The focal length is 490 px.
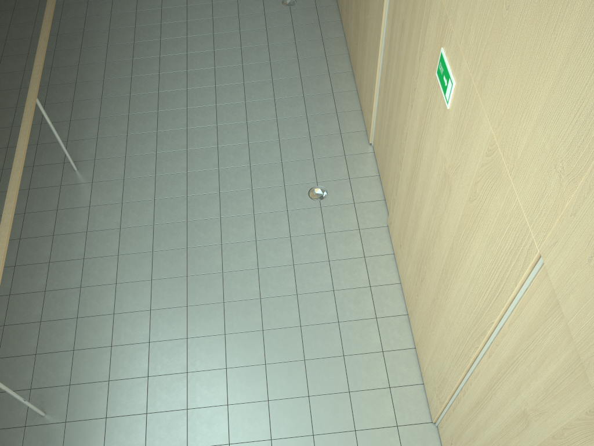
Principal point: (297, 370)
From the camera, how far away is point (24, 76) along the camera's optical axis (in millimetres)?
5788

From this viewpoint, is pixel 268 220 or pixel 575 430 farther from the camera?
pixel 268 220

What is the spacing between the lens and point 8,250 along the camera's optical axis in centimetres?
468

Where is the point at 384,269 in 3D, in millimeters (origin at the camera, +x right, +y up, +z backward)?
(778, 904, -4392)

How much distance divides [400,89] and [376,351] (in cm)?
202

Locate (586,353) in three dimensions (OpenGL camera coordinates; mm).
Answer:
(985, 59, -1676)

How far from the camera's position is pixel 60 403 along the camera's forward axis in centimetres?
397

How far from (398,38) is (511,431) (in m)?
3.07

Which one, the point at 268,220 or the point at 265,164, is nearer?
the point at 268,220

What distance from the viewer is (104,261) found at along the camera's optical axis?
457 centimetres

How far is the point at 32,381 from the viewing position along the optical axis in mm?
4073

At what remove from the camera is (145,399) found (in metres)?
3.96

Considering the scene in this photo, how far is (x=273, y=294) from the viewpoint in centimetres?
433

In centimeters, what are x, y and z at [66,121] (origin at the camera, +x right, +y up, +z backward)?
(-253, 275, -543)

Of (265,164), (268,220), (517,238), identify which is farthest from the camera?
(265,164)

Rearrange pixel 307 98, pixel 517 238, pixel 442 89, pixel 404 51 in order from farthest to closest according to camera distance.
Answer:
pixel 307 98, pixel 404 51, pixel 442 89, pixel 517 238

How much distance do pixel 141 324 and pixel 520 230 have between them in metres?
3.17

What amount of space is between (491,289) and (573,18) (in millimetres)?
1112

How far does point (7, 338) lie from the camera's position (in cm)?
426

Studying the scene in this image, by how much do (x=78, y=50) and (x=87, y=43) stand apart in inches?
6.1

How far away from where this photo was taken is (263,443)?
3.76 meters

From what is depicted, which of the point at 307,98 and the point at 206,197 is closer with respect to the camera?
the point at 206,197

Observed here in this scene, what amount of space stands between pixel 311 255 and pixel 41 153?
10.5 ft
